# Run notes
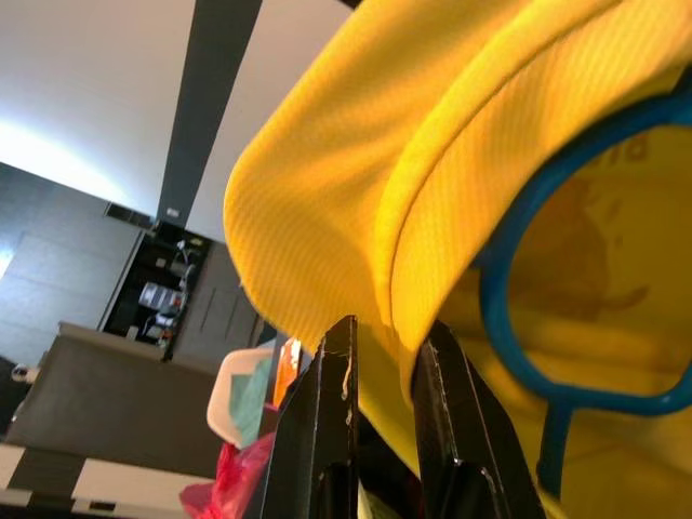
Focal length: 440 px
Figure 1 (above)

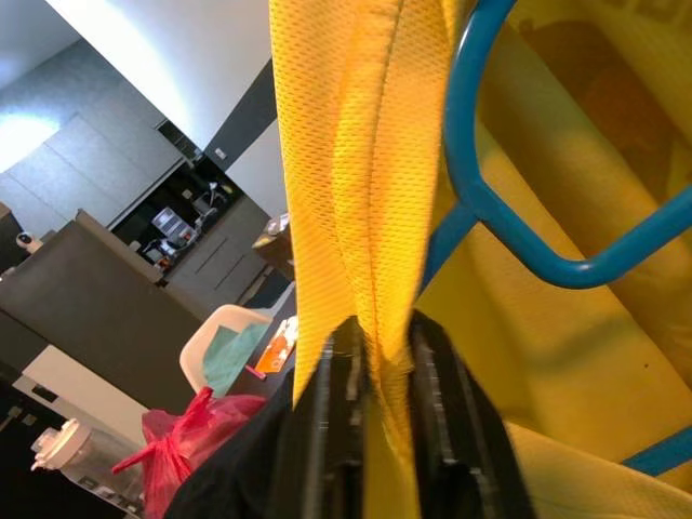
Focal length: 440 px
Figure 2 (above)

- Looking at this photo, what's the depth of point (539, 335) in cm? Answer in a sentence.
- Point (539, 335) is at a depth of 12.4 centimeters.
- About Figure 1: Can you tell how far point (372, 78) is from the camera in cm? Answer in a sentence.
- The depth of point (372, 78) is 9.5 centimeters.
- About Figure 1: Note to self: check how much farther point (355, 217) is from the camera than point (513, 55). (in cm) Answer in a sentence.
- Point (355, 217) is more remote from the camera than point (513, 55) by 2.8 centimeters.
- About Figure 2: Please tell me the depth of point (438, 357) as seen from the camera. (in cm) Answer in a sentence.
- Point (438, 357) sits 8.4 centimeters from the camera.
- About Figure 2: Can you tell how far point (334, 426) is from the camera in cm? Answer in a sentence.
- Along the camera's viewing axis, point (334, 426) is 7.1 centimeters out.
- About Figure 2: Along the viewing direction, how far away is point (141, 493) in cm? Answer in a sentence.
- Seen from the camera, point (141, 493) lies at a depth of 67.9 centimeters.
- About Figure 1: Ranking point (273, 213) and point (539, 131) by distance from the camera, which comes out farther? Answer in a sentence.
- Comparing how far point (273, 213) and point (539, 131) are from the camera, the farther is point (273, 213).
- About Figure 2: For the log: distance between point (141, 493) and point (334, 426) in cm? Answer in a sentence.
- The segment joining point (141, 493) and point (334, 426) has a length of 76.9 centimeters.
